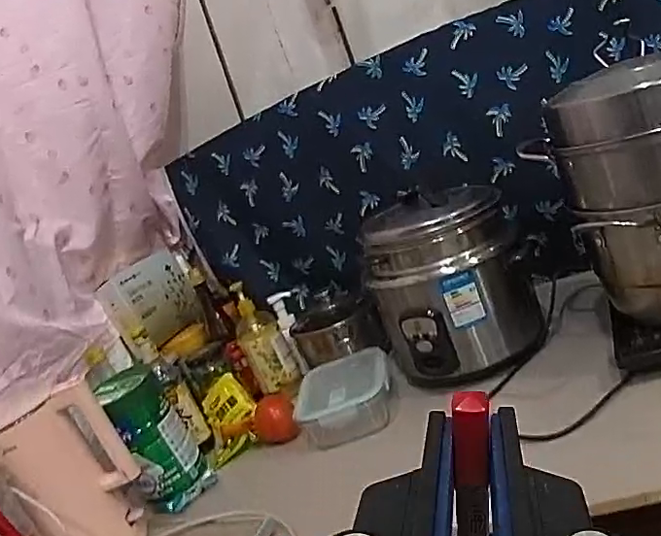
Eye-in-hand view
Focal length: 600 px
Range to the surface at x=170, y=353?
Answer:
~114.5 cm
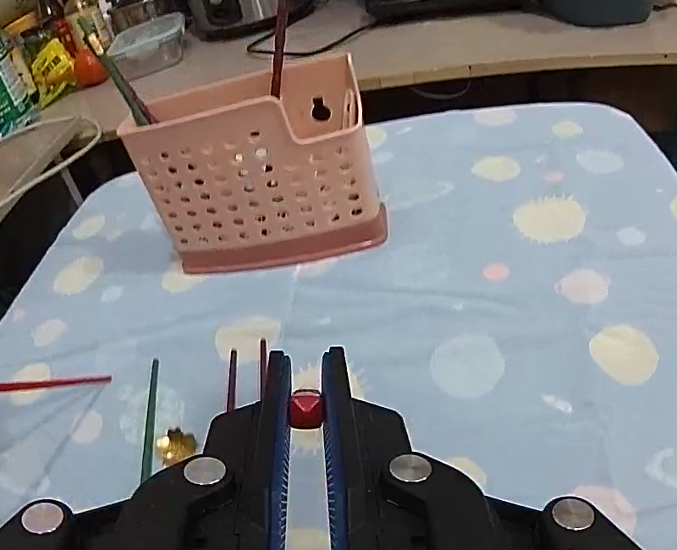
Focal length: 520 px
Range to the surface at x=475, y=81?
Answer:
~66.0 cm
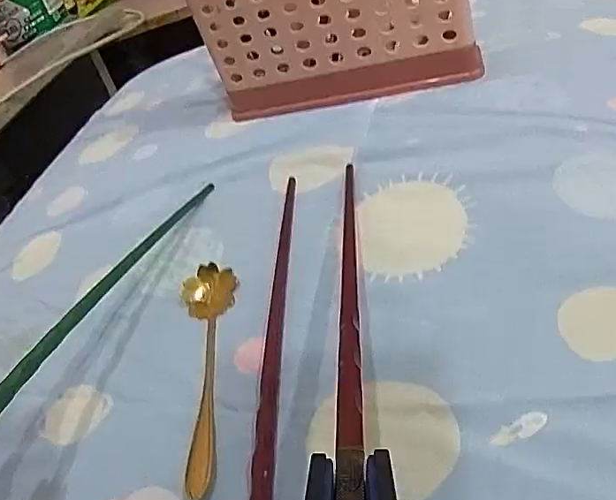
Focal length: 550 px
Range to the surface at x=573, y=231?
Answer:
~21.7 cm
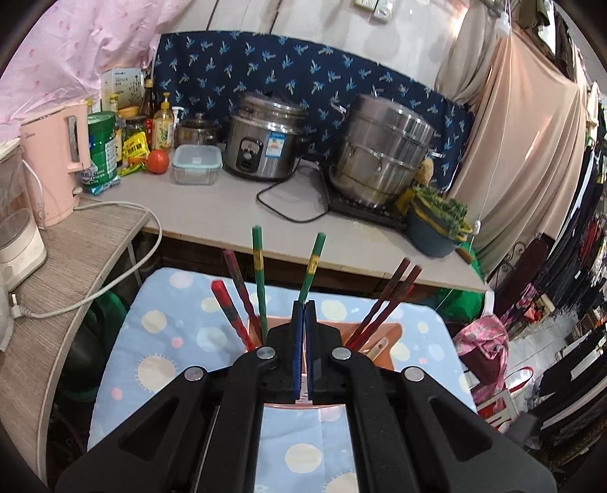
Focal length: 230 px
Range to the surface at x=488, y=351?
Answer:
~75.1 cm
